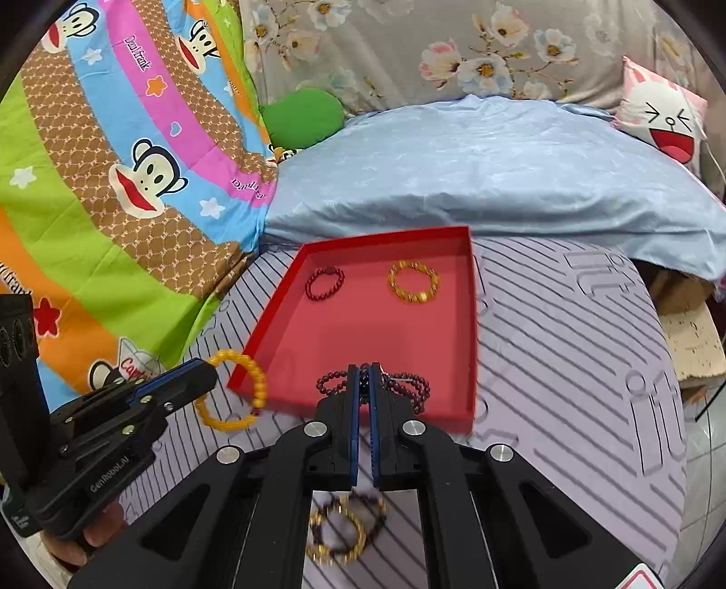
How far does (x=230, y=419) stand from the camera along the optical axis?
0.29m

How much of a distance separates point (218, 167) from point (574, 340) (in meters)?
0.80

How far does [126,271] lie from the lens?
15.12 inches

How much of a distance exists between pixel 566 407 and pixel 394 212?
404mm

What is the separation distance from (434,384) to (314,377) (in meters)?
0.13

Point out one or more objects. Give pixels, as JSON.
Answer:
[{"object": "dark garnet bead strand", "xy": [409, 385]}]

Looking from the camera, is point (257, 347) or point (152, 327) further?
point (152, 327)

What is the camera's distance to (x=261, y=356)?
316mm

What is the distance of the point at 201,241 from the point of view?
51.4cm

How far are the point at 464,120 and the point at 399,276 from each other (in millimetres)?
714

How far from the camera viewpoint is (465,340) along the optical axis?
27.4 centimetres

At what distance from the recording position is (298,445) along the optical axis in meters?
0.07

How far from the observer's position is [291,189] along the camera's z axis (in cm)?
62.9

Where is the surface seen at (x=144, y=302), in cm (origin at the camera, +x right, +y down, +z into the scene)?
(-41.2, -0.5, 40.5)

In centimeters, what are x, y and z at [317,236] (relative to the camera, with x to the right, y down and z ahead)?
(-9.7, -14.0, 55.7)

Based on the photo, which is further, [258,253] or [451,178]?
[258,253]

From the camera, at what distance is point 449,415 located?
178mm

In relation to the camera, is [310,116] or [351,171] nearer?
[351,171]
